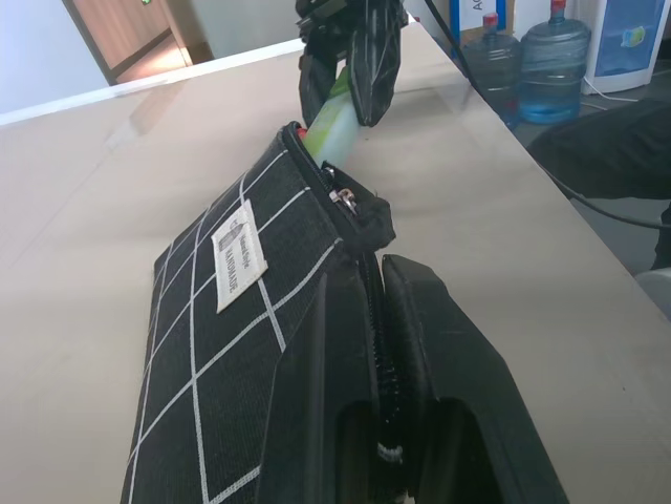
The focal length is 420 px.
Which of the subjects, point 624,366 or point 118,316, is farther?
point 118,316

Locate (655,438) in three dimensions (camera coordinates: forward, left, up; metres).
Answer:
(0.133, -0.104, -0.060)

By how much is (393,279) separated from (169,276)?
176mm

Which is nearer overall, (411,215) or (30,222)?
(411,215)

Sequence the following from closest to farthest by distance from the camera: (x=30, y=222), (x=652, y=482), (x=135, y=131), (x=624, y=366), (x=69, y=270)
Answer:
(x=652, y=482)
(x=624, y=366)
(x=69, y=270)
(x=30, y=222)
(x=135, y=131)

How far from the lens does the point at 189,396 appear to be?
14.9 cm

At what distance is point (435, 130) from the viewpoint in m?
0.332

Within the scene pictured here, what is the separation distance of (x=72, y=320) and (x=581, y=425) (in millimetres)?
276

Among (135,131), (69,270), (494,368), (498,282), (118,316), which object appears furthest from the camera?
(135,131)

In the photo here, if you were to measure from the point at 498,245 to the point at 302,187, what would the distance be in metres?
0.117

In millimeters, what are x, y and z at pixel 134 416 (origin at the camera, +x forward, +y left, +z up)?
(192, 94, -76)

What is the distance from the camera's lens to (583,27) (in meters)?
1.260

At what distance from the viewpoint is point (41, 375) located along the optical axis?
228 mm

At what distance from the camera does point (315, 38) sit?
0.240 m

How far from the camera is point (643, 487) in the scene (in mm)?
124

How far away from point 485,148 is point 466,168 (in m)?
0.029

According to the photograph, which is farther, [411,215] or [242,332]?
[411,215]

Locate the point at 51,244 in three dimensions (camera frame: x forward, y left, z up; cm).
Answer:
(34.7, 23.9, 0.7)

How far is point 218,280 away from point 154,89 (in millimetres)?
601

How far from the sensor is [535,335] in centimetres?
17.1

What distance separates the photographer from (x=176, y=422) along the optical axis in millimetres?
147

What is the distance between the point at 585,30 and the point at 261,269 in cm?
152.0

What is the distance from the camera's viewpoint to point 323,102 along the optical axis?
23.4cm
